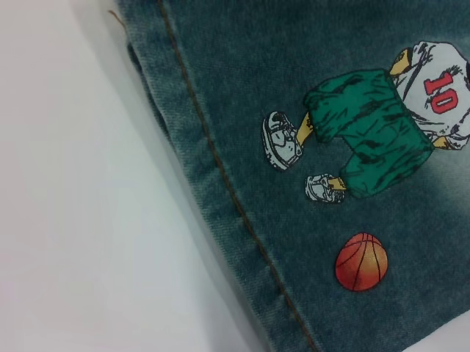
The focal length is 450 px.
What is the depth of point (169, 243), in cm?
17.5
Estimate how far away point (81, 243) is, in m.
0.162
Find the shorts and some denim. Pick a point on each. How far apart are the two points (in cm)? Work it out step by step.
Shorts: pixel (358, 106), depth ≈ 21.2 cm
Denim: pixel (219, 62), depth ≈ 18.5 cm
Difference across the image ≈ 6.6 cm
Depth difference = 21.2 − 18.5 = 2.7 cm
Distance = √(difference across the image² + depth difference²) = √(6.6² + 2.7²) = 7.1 cm
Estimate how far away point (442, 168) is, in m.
0.231
